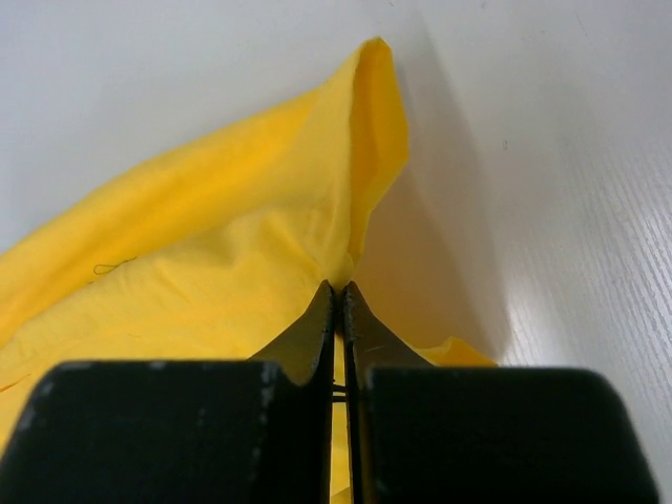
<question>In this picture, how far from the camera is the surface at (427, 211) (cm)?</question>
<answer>27.4</answer>
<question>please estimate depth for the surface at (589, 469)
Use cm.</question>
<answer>2.6</answer>
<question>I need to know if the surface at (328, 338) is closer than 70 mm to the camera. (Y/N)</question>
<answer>N.</answer>
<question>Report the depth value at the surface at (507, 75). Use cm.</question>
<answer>24.9</answer>
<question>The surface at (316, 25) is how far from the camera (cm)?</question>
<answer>30.6</answer>
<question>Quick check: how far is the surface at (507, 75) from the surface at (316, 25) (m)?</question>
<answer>0.150</answer>
